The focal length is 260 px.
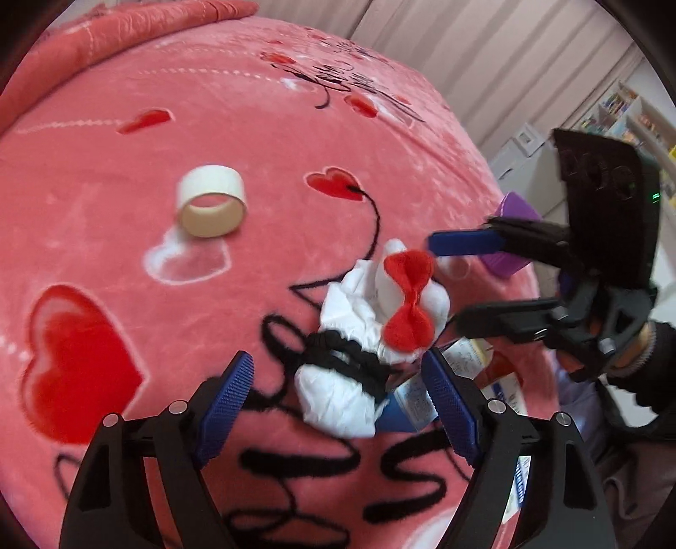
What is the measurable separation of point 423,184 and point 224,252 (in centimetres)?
22.7

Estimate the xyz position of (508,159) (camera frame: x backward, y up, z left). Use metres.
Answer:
(-1.331, 0.904, -1.191)

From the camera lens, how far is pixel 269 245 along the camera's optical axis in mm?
155

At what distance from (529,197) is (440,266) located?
191.3 cm

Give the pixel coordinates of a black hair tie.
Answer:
[348,359]

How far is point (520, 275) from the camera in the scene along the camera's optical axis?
27.2 cm

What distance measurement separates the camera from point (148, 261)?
0.12m

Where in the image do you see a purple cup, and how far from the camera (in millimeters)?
(506, 262), 218 millimeters

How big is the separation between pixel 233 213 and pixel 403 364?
0.415 feet

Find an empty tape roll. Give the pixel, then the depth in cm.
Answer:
(211, 202), 15.2 cm

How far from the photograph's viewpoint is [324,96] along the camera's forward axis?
30.1 centimetres

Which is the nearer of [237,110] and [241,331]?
[241,331]

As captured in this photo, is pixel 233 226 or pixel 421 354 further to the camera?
pixel 233 226

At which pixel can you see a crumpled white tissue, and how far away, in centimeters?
(338,399), 9.4 centimeters

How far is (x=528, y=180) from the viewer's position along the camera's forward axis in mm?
1309

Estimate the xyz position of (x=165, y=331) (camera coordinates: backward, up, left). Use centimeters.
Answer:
(-10.8, -2.0, 8.4)

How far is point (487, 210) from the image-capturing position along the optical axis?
31.8 centimetres

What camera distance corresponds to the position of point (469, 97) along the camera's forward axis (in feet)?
4.05

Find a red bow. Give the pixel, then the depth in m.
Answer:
[407, 305], 0.112 m

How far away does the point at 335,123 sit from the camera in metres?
0.27

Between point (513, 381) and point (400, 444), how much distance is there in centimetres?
10.9

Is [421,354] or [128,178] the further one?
[128,178]
